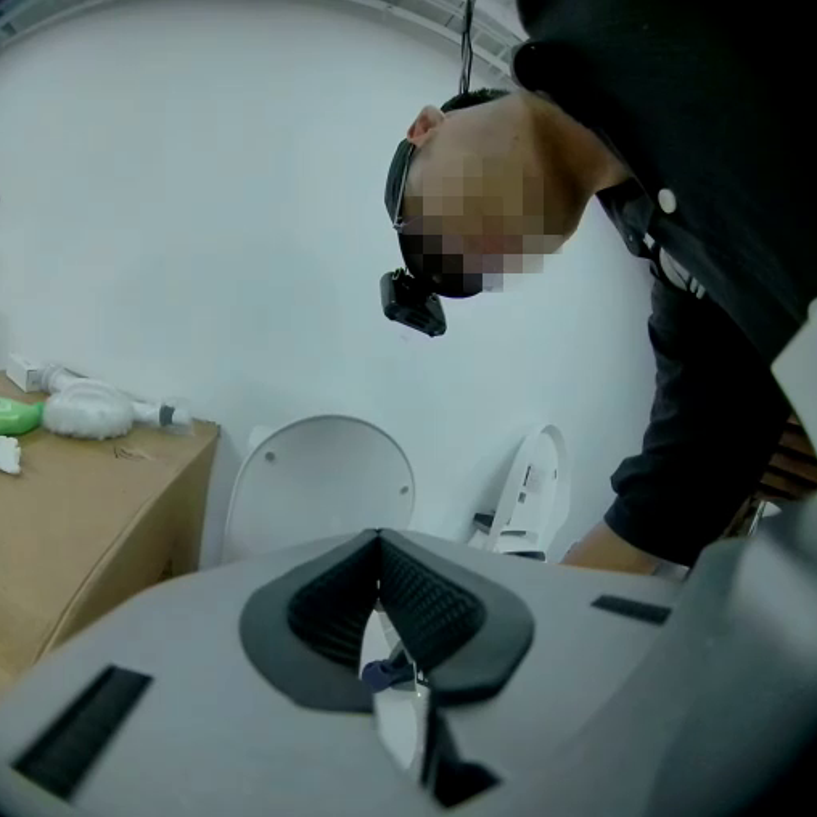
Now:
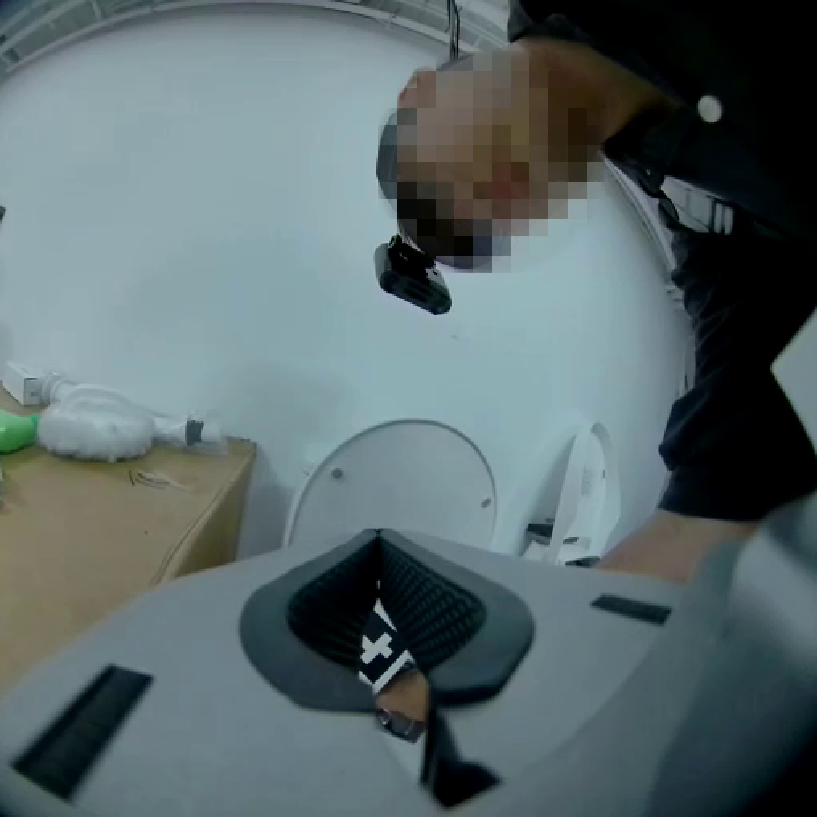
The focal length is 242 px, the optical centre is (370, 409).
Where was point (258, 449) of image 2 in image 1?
[222, 431]
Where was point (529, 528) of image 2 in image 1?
[477, 517]
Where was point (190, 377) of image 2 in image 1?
[166, 367]
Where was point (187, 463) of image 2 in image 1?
[160, 441]
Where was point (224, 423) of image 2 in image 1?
[192, 408]
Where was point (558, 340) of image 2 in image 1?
[516, 344]
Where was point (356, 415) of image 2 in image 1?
[306, 406]
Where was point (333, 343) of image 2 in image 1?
[288, 342]
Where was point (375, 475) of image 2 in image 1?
[302, 459]
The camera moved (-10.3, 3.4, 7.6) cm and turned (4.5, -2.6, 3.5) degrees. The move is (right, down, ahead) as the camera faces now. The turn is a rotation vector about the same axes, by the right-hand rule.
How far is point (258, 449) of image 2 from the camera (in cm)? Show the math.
Match in image 1: (222, 431)
Lens distortion: too large to triangulate
Depth by eye ≈ 49.2 cm
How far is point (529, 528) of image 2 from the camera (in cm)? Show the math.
Match in image 1: (477, 517)
Lens distortion: too large to triangulate
Depth by eye ≈ 76.1 cm
